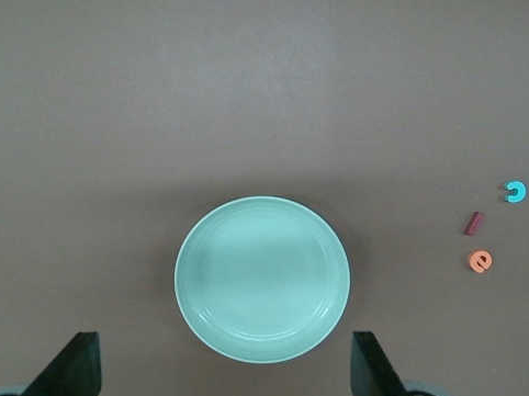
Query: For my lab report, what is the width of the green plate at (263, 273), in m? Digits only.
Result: 0.196
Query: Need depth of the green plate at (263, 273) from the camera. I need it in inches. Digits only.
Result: 19.5
